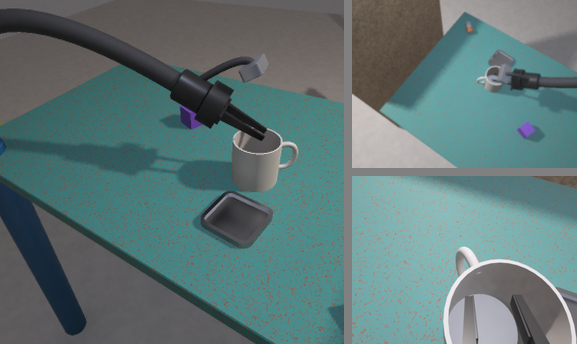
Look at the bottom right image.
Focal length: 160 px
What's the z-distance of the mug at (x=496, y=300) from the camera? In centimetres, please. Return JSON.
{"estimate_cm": 20.1}
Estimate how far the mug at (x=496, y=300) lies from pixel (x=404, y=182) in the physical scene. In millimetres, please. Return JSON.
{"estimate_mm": 271}
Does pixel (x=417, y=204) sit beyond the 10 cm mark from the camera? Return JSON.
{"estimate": true}
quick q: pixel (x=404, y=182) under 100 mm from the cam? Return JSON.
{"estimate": false}
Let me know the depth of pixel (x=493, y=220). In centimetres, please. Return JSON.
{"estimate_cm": 27.5}
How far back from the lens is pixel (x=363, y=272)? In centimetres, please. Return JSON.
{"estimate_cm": 20.2}
